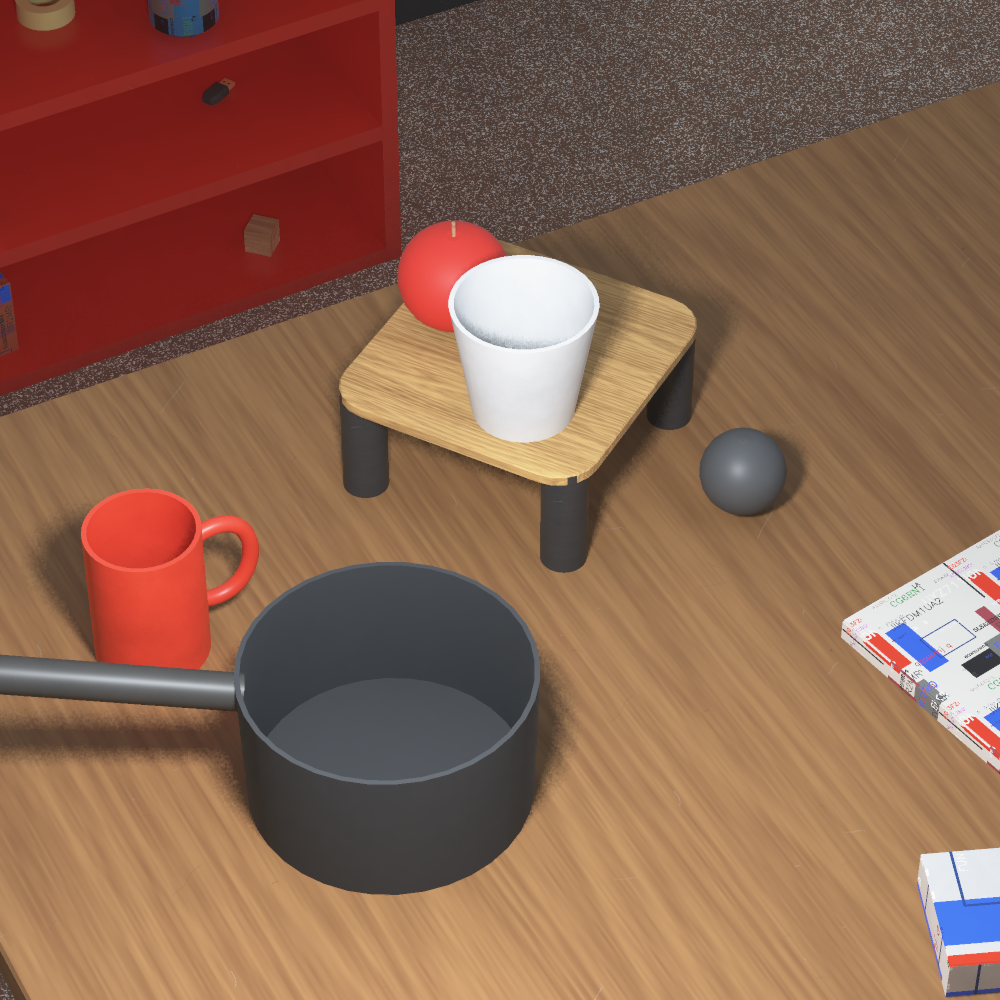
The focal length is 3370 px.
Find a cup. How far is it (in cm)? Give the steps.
Location: (523, 343)
Endpoints: (492, 434), (535, 256)
Size in the image = √((535 − 492)² + (434 − 256)²) = 183 px
Physical size ≈ 11.0 cm
Depth = focal length × physical size ÷ size in the image = 3370 × 11.0 ÷ 183 = 202.6 cm
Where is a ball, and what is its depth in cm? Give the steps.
Location: (743, 471)
Endpoints: (712, 440), (773, 502)
Size in the image = √((773 − 712)² + (502 − 440)²) = 87 px
Physical size ≈ 5.3 cm
Depth = focal length × physical size ÷ size in the image = 3370 × 5.3 ÷ 87 = 205.3 cm
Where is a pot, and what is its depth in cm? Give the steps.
Location: (361, 713)
Endpoints: (255, 618), (323, 883)
Size in the image = √((323 − 255)² + (883 − 618)²) = 274 px
Physical size ≈ 15.3 cm
Depth = focal length × physical size ÷ size in the image = 3370 × 15.3 ÷ 274 = 188.2 cm
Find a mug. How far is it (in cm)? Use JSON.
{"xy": [155, 578], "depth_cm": 192.7}
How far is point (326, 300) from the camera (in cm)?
324.5
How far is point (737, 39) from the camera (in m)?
3.55
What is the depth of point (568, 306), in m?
2.02
